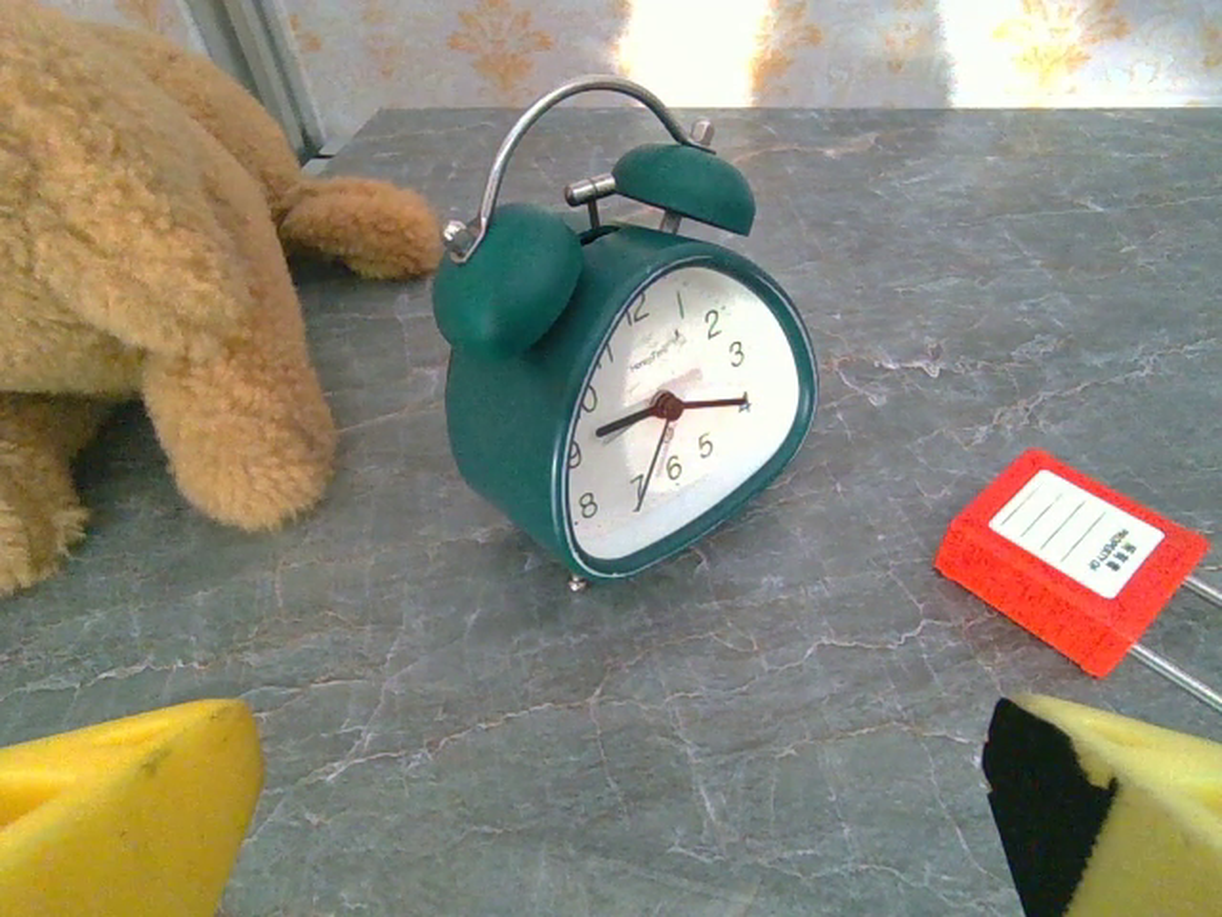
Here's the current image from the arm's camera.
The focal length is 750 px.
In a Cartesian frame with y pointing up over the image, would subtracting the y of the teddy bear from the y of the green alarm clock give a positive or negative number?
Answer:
negative
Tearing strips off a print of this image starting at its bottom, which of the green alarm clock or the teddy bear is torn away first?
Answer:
the green alarm clock
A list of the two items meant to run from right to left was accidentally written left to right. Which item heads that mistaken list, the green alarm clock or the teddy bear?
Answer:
the teddy bear
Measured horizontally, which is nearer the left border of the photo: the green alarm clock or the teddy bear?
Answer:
the teddy bear
